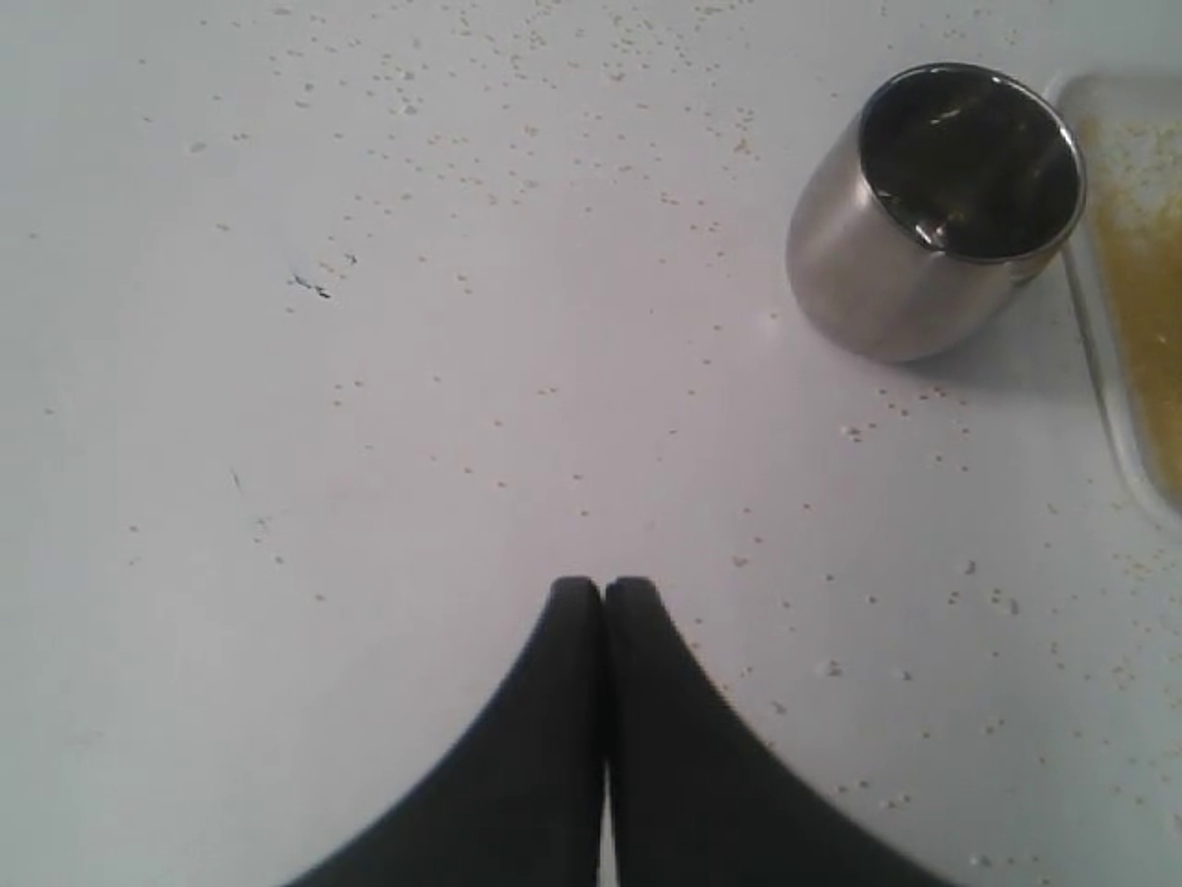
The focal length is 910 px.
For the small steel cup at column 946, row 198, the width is 0.06 m.
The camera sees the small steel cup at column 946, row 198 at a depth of 0.30 m.
